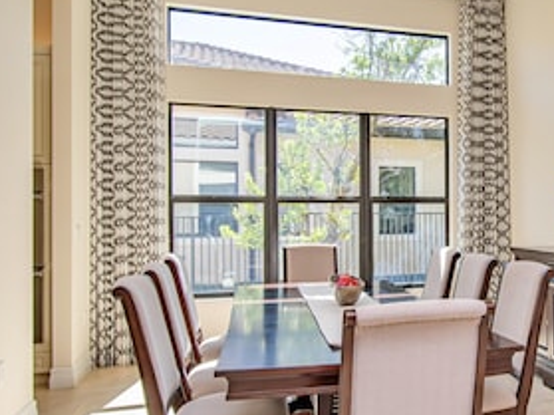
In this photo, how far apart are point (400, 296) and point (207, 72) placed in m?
2.98

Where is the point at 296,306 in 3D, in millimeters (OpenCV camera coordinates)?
(128, 530, 3117)

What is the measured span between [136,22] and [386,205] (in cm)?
268

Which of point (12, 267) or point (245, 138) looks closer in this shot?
point (12, 267)

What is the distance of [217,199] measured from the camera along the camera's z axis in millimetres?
5468

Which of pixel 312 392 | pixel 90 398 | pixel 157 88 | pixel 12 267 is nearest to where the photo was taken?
pixel 312 392

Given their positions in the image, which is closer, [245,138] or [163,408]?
[163,408]

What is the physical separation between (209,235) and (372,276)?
5.15ft

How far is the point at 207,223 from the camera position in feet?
18.0

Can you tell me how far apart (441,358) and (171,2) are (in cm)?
456

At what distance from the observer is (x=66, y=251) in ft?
15.3

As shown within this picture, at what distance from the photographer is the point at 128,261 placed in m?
5.05

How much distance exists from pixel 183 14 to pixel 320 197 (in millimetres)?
2029

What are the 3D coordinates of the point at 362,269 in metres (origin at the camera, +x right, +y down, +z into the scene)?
(0.86, 0.60, 5.58)

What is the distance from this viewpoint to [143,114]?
5072 millimetres

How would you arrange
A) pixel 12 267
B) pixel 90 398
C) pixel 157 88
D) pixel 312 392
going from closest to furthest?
pixel 312 392 → pixel 12 267 → pixel 90 398 → pixel 157 88

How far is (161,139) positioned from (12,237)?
1799 millimetres

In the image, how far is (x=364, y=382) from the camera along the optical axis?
1561 millimetres

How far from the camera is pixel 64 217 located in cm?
466

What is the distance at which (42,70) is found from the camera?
16.2ft

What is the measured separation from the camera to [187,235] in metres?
5.46

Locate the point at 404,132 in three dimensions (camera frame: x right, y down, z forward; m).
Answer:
(1.30, -0.76, 5.66)
